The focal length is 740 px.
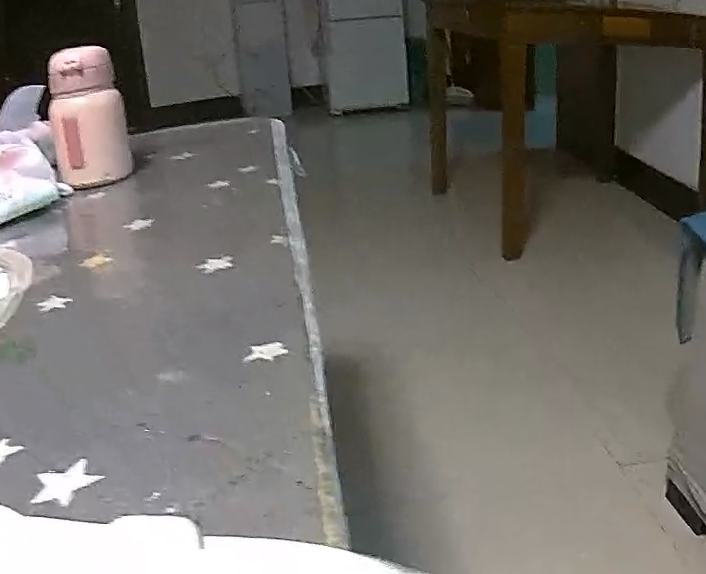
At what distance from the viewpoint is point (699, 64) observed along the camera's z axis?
2200mm

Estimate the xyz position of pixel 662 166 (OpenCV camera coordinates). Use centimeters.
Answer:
(114.5, -48.6, 256.7)

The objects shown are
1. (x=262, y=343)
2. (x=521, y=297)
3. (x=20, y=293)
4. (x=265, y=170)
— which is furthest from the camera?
(x=521, y=297)

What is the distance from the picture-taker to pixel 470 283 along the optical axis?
6.866 feet

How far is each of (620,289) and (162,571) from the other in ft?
6.461

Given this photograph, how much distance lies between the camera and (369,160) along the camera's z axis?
3.448 m

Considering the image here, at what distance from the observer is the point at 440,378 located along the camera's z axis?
5.303 ft

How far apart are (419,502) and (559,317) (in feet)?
2.660

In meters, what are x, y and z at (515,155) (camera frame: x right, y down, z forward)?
(0.468, -0.393, 2.098)

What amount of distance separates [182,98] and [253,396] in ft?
15.347

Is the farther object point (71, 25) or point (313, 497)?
point (71, 25)

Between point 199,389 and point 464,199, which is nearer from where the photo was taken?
point 199,389

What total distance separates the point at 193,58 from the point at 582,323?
360.9 cm

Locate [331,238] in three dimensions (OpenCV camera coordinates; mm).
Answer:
(-73, -166, 2479)

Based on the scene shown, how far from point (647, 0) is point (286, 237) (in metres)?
2.429

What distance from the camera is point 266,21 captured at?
452.0 cm

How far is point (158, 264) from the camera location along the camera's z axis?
513mm

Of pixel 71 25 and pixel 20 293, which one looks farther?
pixel 71 25

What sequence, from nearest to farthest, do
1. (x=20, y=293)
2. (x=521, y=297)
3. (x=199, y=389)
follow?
(x=199, y=389), (x=20, y=293), (x=521, y=297)

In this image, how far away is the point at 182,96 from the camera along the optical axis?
469.9 centimetres

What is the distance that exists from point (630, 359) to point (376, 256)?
915 mm

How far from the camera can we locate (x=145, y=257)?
1.729 ft

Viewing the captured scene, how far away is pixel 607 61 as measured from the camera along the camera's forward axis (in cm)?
280.1
